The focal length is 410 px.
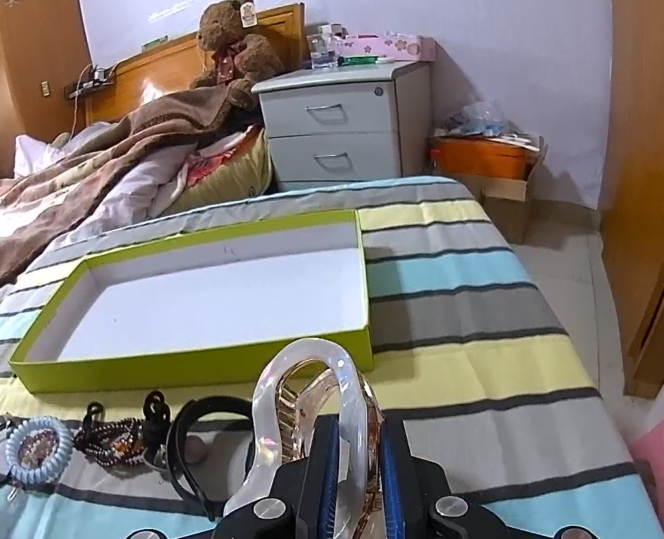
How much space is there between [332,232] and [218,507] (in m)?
0.24

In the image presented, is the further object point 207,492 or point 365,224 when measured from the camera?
point 365,224

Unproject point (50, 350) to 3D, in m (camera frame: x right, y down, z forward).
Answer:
(-0.245, 0.060, 0.287)

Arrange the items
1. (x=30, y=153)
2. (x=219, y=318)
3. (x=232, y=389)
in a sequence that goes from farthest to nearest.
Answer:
(x=30, y=153) > (x=219, y=318) > (x=232, y=389)

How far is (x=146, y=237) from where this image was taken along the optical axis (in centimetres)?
45.5

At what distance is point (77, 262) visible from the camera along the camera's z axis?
44.5 cm

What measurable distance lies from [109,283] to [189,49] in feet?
5.22

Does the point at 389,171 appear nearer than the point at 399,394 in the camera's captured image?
No

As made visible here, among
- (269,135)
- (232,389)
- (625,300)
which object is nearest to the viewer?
(232,389)

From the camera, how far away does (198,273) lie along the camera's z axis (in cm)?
35.3

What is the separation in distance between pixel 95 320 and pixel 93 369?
10.6 centimetres

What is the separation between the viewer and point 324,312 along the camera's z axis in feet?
0.92

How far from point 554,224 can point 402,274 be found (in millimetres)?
1280

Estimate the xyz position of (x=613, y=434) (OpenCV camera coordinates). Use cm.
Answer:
(14.6, 8.1, 16.1)

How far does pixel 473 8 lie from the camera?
1.11m

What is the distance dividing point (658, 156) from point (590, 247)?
0.67 meters

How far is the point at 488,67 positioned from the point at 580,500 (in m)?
1.39

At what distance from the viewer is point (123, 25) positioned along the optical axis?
1686 millimetres

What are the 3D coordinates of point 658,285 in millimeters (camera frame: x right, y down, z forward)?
(589, 6, 568)

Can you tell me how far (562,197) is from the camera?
4.311 ft

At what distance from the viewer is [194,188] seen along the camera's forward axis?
3.262ft

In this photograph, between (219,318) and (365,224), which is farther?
(365,224)

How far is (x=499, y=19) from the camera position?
1.09 meters
